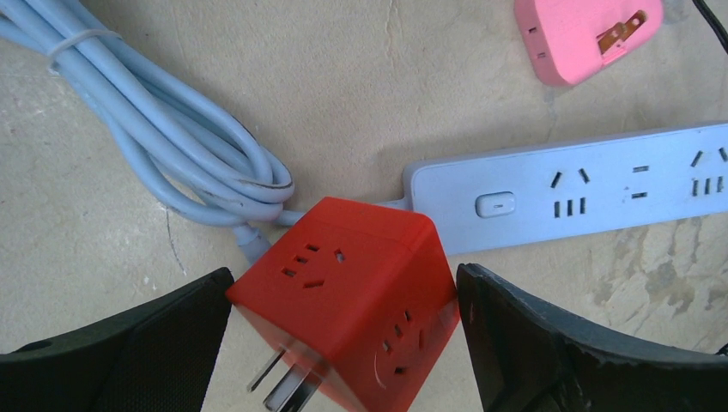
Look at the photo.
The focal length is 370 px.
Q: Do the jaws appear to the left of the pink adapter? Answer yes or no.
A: Yes.
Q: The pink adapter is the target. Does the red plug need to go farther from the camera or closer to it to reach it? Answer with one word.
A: Farther.
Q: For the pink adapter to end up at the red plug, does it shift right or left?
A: Left.
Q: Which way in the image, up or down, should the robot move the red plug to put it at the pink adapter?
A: Up.
